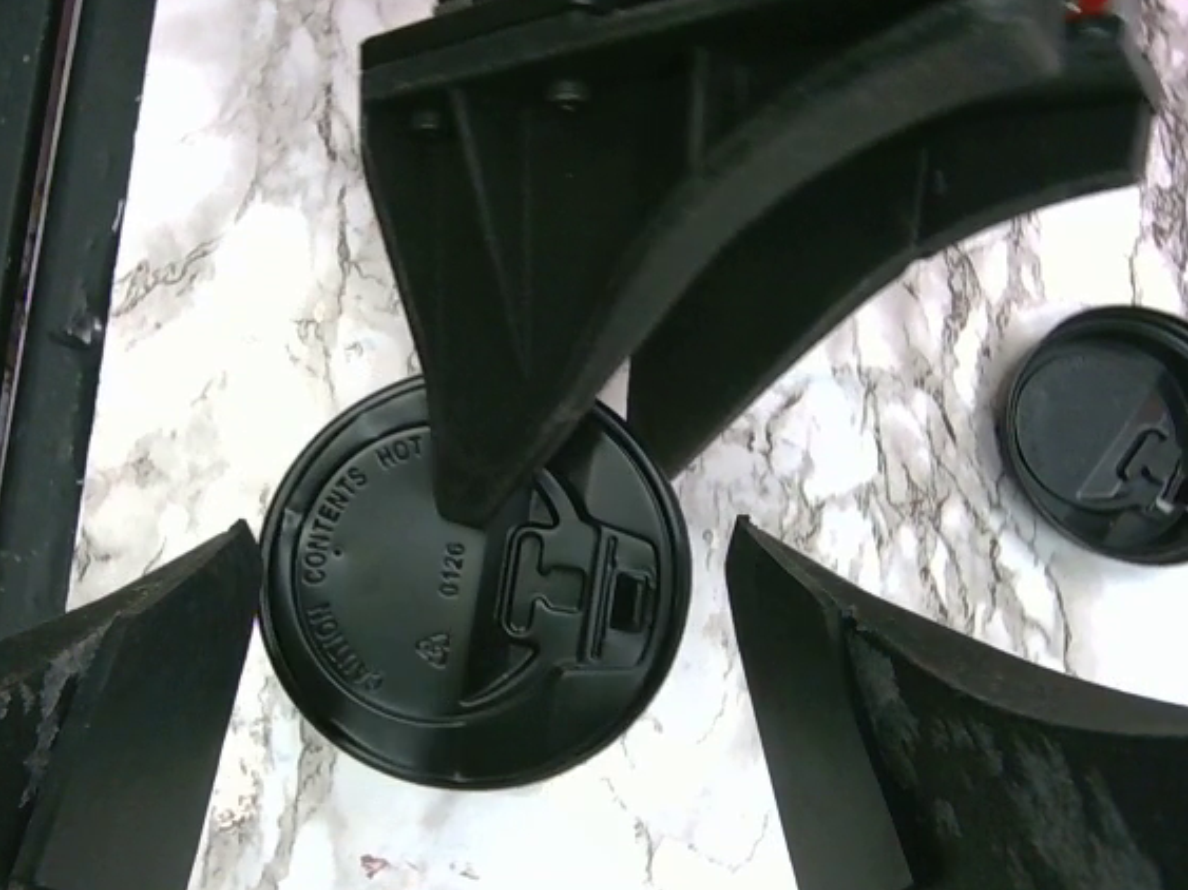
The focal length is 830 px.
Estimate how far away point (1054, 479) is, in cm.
29.6
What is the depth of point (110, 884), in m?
0.10
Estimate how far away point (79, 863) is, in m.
0.09
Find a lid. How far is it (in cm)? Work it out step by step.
Pixel: (1096, 418)
Edges: (1095, 311), (1095, 549)
Apparent size = 549 − 311 = 238 px
Actual size ≈ 8.6 cm
Depth = focal length × actual size ÷ apparent size = 830 × 8.6 ÷ 238 = 30.0 cm
